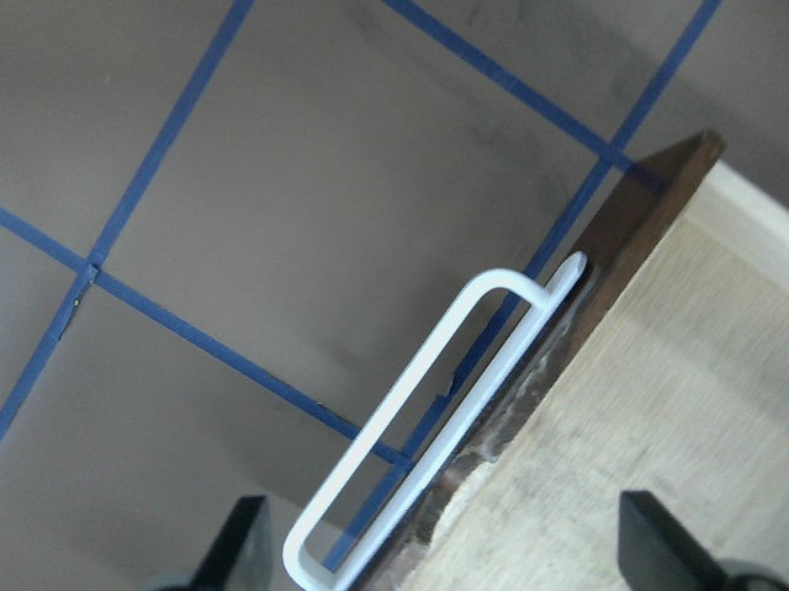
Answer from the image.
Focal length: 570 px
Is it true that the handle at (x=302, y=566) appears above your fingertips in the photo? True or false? false
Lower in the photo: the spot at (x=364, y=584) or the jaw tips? the spot at (x=364, y=584)
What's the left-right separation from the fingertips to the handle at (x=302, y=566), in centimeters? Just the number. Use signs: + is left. 5.4
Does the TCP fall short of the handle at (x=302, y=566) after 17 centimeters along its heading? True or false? false
